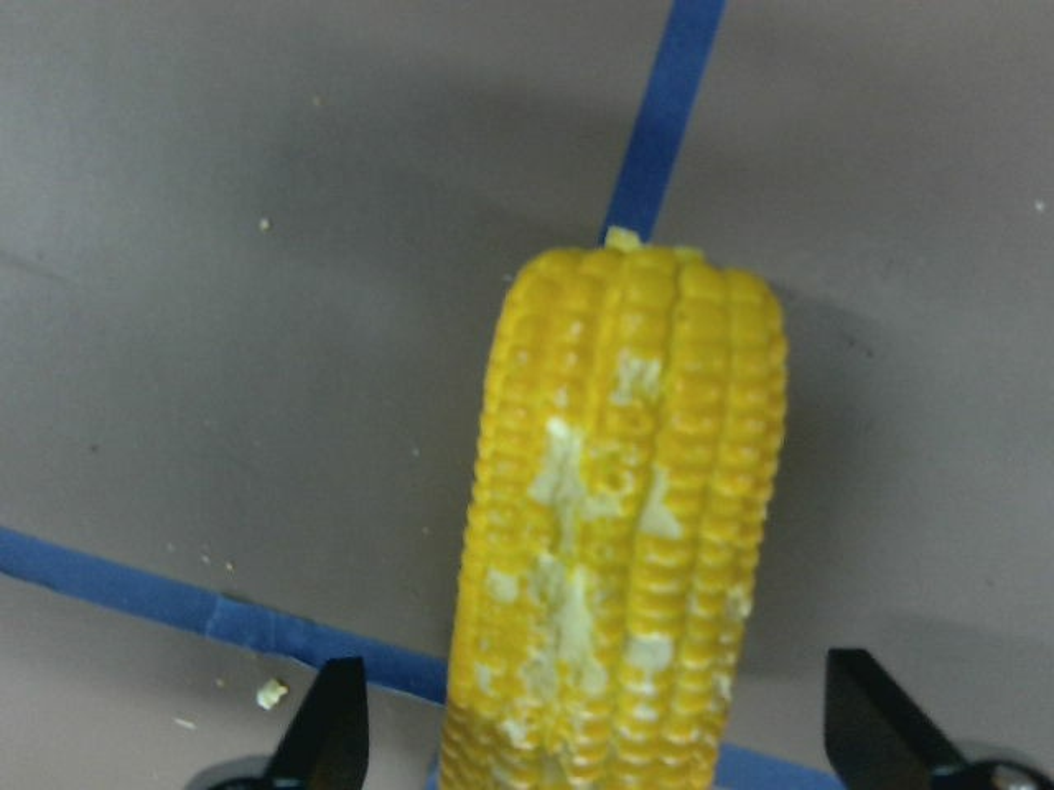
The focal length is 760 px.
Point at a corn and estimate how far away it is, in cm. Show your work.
Location: (620, 543)
Edges: (470, 501), (761, 540)
Size in pixels = sqrt((761 - 470)**2 + (540 - 501)**2) = 294 px
True size ~ 4.8 cm
Depth = focal length * true size / size in pixels = 760 * 4.8 / 294 = 12.4 cm
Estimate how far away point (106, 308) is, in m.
0.156
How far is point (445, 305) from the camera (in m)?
0.157
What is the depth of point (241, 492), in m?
0.160
